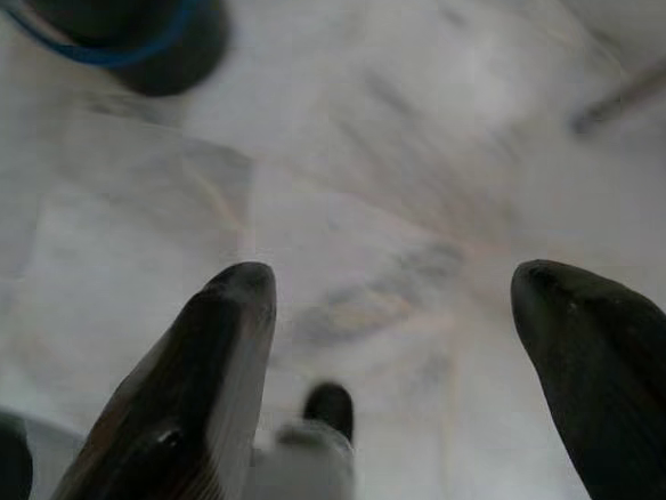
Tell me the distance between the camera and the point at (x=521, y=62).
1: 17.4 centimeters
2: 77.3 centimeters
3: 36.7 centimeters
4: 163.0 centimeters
2
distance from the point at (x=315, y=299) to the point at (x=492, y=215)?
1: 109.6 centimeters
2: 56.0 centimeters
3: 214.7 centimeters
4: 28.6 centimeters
4
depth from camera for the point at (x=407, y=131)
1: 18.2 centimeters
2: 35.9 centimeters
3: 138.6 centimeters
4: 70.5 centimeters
4
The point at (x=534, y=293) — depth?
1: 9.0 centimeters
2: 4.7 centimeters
1
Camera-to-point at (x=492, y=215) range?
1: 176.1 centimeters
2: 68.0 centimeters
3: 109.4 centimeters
2
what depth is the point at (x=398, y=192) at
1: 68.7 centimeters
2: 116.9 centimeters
1
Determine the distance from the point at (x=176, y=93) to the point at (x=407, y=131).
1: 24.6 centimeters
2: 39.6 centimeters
2
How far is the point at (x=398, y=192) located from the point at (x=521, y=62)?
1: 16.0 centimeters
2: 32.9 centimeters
2
